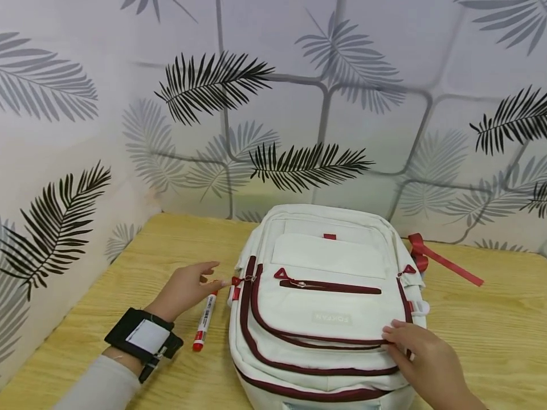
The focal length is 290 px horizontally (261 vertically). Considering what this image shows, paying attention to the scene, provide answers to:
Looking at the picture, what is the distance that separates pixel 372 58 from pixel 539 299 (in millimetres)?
642

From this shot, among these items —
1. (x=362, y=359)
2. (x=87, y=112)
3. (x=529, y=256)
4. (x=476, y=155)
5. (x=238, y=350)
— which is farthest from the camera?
(x=529, y=256)

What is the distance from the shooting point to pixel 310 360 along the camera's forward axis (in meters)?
0.386

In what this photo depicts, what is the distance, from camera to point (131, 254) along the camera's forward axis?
67.8 centimetres

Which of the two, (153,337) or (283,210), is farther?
(283,210)

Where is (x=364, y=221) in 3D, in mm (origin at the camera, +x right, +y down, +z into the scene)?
(210, 41, 658)

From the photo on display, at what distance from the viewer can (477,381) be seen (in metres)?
0.439

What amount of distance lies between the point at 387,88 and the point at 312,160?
212 millimetres

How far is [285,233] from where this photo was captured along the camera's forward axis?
0.593m

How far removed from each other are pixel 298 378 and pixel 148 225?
542 mm

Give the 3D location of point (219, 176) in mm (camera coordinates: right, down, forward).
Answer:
(-122, -72, 694)

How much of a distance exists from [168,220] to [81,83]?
395 mm

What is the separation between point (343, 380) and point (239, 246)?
0.388m

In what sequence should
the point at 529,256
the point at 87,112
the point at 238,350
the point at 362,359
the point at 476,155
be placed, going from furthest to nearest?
1. the point at 529,256
2. the point at 476,155
3. the point at 87,112
4. the point at 238,350
5. the point at 362,359

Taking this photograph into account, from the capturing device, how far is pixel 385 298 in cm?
45.1

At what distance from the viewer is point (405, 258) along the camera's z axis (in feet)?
1.854

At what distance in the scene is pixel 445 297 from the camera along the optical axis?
0.572m

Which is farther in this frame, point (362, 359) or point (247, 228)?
point (247, 228)

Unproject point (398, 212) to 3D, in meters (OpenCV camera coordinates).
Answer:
(0.303, 0.021, 0.683)

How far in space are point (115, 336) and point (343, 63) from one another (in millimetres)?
563

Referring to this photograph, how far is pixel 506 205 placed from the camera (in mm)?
593

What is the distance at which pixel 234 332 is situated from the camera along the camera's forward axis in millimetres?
447

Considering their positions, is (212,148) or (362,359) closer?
(362,359)
